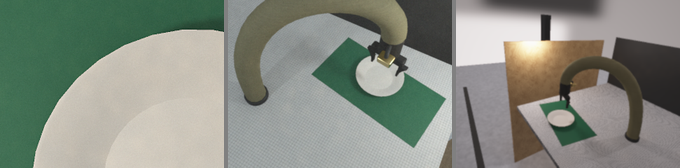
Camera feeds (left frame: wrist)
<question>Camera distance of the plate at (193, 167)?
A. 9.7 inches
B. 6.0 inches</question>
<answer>A.</answer>
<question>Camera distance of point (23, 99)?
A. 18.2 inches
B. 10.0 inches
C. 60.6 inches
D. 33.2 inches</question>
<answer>B.</answer>
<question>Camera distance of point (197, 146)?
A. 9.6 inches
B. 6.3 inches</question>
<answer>A.</answer>
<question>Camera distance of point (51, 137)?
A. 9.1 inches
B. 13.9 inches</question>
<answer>A.</answer>
